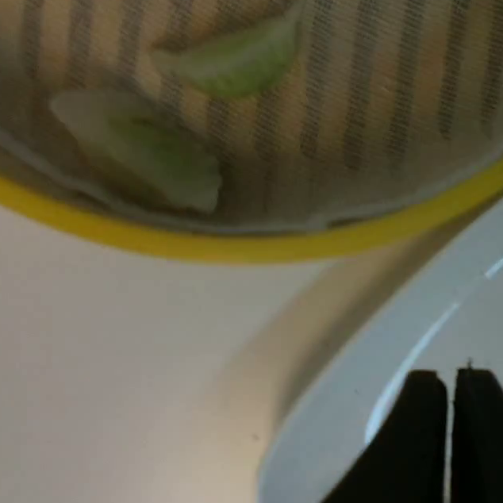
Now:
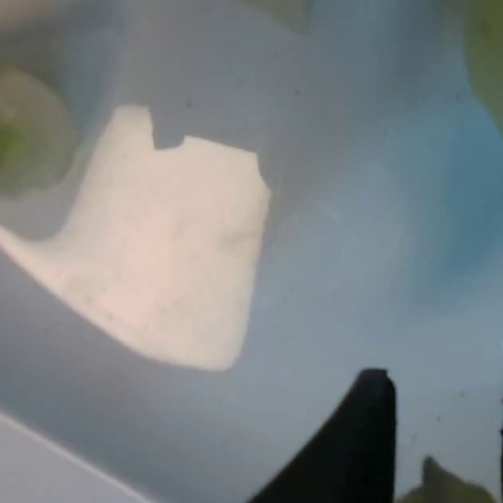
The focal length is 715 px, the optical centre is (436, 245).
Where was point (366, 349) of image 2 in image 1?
out of view
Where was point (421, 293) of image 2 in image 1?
out of view
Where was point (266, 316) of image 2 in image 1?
out of view
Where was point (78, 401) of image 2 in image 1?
out of view
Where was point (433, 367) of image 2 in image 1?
out of view
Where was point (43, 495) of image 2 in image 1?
out of view
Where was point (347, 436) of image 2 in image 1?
on the gripper
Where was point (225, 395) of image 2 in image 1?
out of view
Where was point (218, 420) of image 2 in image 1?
out of view
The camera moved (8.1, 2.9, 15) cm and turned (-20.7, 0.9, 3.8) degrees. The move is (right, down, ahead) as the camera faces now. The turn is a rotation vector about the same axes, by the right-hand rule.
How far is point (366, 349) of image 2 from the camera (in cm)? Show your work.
Match in image 1: out of view, so can't triangulate
Depth ≈ 16.7 cm
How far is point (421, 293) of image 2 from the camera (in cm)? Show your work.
Match in image 1: out of view, so can't triangulate
Depth ≈ 16.4 cm
